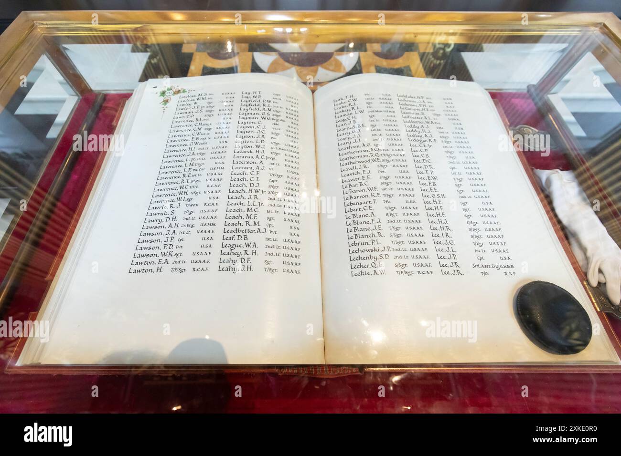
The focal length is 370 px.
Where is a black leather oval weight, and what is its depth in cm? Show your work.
Position in the image: (552, 318)
Edge pixels: (519, 288), (585, 347)
Apparent span = √((585 - 519)² + (347 - 288)²) = 89 px
Actual span ≈ 9.5 cm
Distance from the camera = focal length × actual span / apparent span = 370 × 9.5 / 89 = 39.5 cm
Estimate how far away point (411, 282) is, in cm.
42.1
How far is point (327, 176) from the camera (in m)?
0.50
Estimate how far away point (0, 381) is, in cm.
39.8
